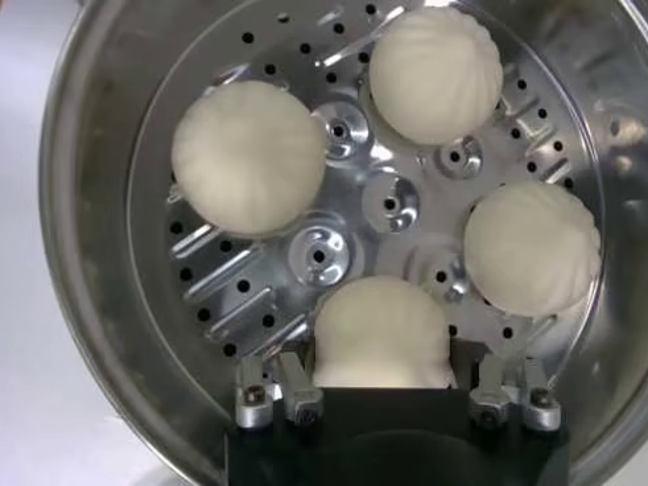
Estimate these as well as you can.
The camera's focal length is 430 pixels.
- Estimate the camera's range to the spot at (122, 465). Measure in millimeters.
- 354 millimetres
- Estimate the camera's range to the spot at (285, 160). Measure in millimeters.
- 213 millimetres
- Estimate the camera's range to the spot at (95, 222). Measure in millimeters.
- 195 millimetres
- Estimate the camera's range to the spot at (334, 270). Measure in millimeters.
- 245 millimetres
